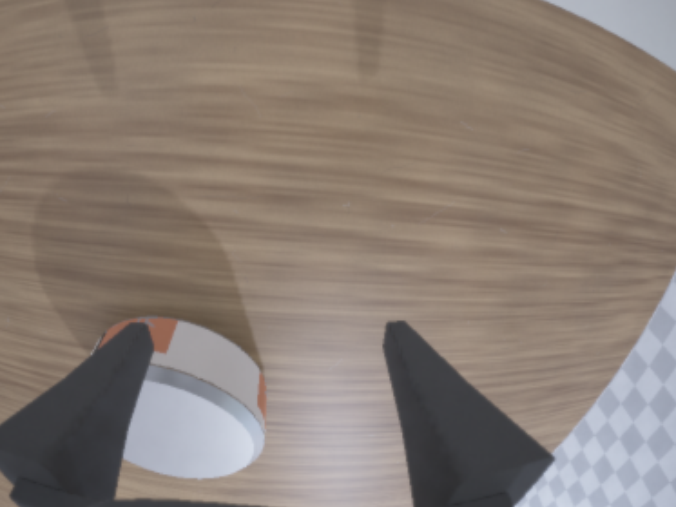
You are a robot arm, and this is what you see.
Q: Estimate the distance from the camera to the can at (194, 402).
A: Roughly 120 millimetres.
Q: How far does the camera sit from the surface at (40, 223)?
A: Roughly 115 millimetres.
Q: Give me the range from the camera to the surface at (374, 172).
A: Roughly 122 millimetres.
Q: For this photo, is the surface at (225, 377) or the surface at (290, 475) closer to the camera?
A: The surface at (225, 377).
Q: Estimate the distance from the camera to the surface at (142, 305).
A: Roughly 139 millimetres.
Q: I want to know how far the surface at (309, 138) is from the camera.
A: Roughly 114 millimetres.
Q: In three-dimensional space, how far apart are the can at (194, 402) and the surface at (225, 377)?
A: Roughly 15 millimetres.
